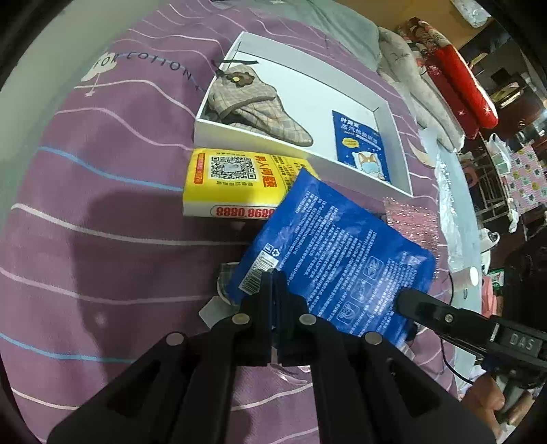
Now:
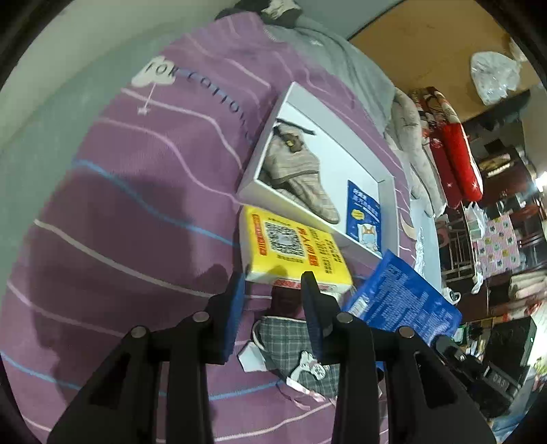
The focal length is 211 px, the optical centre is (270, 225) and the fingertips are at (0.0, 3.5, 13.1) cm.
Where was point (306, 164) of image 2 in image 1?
[257, 93]
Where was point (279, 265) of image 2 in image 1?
[218, 191]
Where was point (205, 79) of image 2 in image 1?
[142, 53]
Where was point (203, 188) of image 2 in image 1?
[153, 144]
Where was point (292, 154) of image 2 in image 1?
[240, 88]
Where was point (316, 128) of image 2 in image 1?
[283, 68]
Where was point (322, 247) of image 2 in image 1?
[287, 169]
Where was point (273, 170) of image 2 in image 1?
[216, 106]
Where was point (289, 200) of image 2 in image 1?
[240, 130]
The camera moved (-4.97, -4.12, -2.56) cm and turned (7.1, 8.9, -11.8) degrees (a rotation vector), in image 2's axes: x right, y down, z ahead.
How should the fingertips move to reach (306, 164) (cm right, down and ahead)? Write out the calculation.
Same point in image 1: (257, 93)
Lens distortion: noticeable, but triangulation still works here
With the camera's turn undone = (257, 93) rotated by (-7.1, -8.9, 11.8) degrees = (249, 122)
Parallax in x = 249 - 306 = -57 px
Pixels from centre = 249 - 270 = -21 px
Depth = (focal length · move right - pixels from centre · move ahead) / parallax = (211 · (-4.97) - (-21) · (-2.56)) / (-57) = (-1048.67 - 53.76) / (-57) = -1102.43 / (-57) = 19.3 cm
Right of the camera ≈ 3.4 cm
Down from the camera ≈ -5.8 cm
Offset = (right, down, depth) - fingertips = (3.4, -5.8, 19.3) - (0.0, 3.5, 13.1) = (3.4, -9.3, 6.2) cm
Would closing now pinch that exact spot? no
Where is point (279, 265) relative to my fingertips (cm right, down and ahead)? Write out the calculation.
Same point in image 1: (218, 191)
Lens distortion: small
With the camera's turn undone = (218, 191) rotated by (-7.1, -8.9, 11.8) degrees = (189, 203)
Parallax in x = 189 - 279 = -90 px
Pixels from centre = 189 - 270 = -81 px
Depth = (focal length · move right - pixels from centre · move ahead) / parallax = (211 · (-4.97) - (-81) · (-2.56)) / (-90) = (-1048.67 - 207.36) / (-90) = -1256.03 / (-90) = 14.0 cm
Right of the camera = (x - centre x) · depth / focal length = (279 - 270) · 14.0 / 211 = 0.6 cm
Down from the camera = (y - centre y) · depth / focal length = (265 - 225) · 14.0 / 211 = 2.7 cm
Offset = (right, down, depth) - fingertips = (0.6, 2.7, 14.0) - (0.0, 3.5, 13.1) = (0.6, -0.8, 0.9) cm
Would closing now pinch that exact spot? maybe
